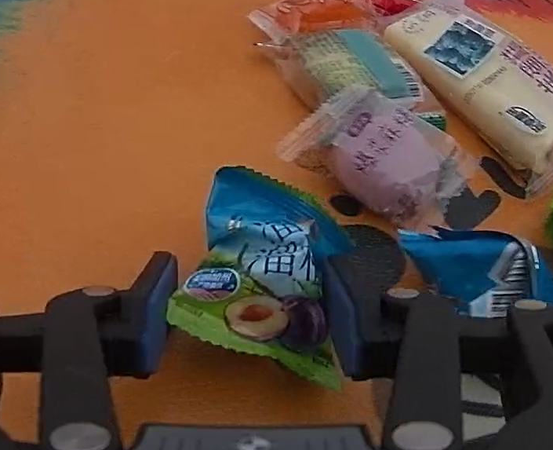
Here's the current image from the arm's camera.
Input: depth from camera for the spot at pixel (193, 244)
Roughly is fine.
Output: 0.19 meters
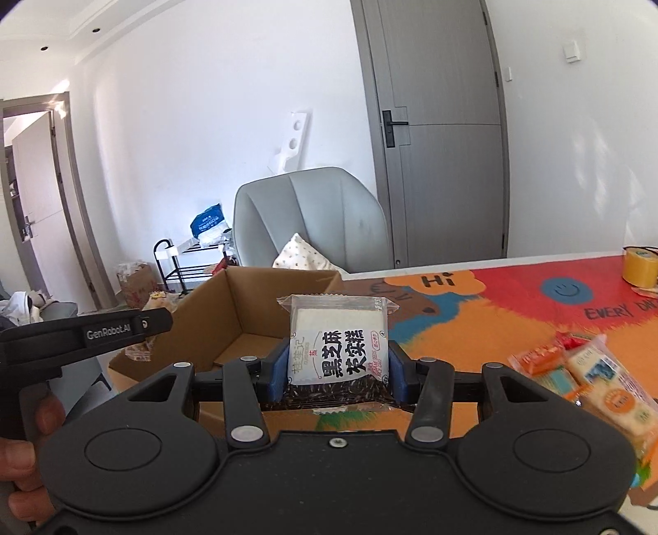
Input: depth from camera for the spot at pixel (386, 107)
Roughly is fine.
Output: 1.63 meters
